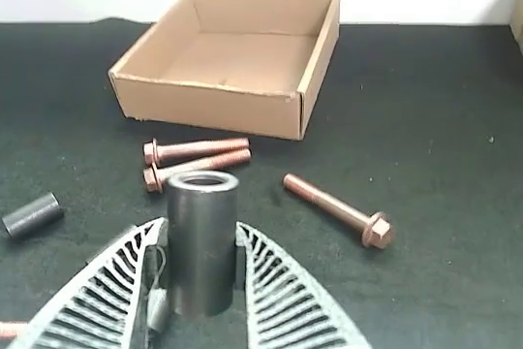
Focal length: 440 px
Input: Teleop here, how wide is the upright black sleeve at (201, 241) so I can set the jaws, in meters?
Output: about 0.019 m
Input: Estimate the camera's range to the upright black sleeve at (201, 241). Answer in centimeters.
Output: about 11.9 cm
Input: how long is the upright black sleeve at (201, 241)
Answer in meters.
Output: about 0.041 m
